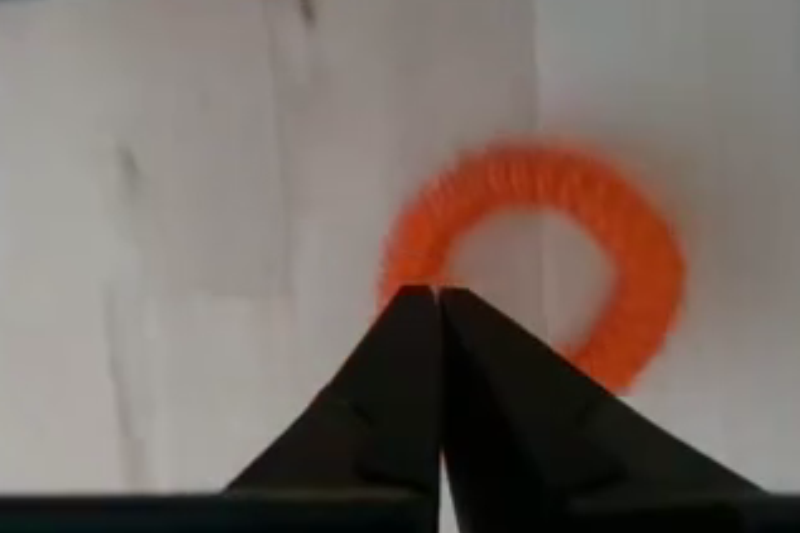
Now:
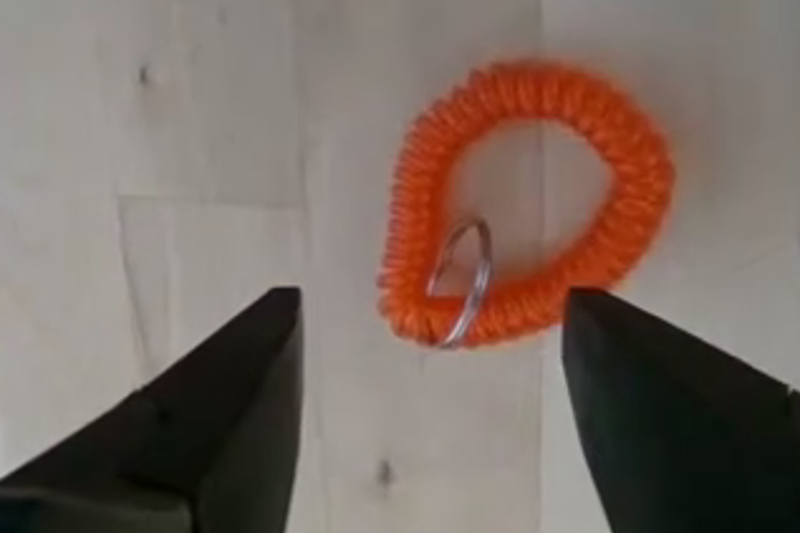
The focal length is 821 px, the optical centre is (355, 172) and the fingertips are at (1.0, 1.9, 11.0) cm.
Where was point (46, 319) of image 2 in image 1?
[33, 417]
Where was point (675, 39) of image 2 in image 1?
[680, 120]
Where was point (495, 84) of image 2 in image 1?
[486, 169]
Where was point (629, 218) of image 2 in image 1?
[639, 315]
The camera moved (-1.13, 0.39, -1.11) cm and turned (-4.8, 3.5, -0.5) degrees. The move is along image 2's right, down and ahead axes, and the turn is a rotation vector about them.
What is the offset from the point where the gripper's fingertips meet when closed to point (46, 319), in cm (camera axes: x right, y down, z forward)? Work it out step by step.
In image 1: (33, 417)
Lens distortion: small
With the camera's turn undone = (33, 417) rotated by (4.8, -3.5, 0.5) degrees = (-21, 346)
Disparity in x = -21 - 46 = -67 px
Pixels from centre = -21 - 355 = -376 px
Depth = (focal length * move right - pixels from centre * move ahead) / disparity = (821 * (-1.13) - (-376) * (-1.11)) / (-67) = (-927.73 - 417.36) / (-67) = -1345.09 / (-67) = 20.1 cm
Right of the camera = (x - centre x) * depth / focal length = (46 - 355) * 20.1 / 821 = -7.6 cm
Down from the camera = (y - centre y) * depth / focal length = (319 - 172) * 20.1 / 821 = 3.6 cm
From the fingertips = (right, down, depth) - fingertips = (-7.6, 3.6, 20.1) - (1.0, 1.9, 11.0) = (-8.6, 1.7, 9.1) cm
Between the fingers? no
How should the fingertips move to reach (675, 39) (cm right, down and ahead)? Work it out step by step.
In image 1: (680, 120)
Lens distortion: small
With the camera's turn undone = (680, 120) rotated by (4.8, -3.5, 0.5) degrees = (627, 55)
Disparity in x = 627 - 675 = -48 px
Pixels from centre = 627 - 355 = 272 px
Depth = (focal length * move right - pixels from centre * move ahead) / disparity = (821 * (-1.13) - 272 * (-1.11)) / (-48) = (-927.73 - (-301.92)) / (-48) = -625.81 / (-48) = 13.0 cm
Right of the camera = (x - centre x) * depth / focal length = (675 - 355) * 13.0 / 821 = 5.1 cm
Down from the camera = (y - centre y) * depth / focal length = (39 - 172) * 13.0 / 821 = -2.1 cm
From the fingertips = (right, down, depth) - fingertips = (5.1, -2.1, 13.0) - (1.0, 1.9, 11.0) = (4.1, -4.0, 2.0) cm
Between the fingers? no
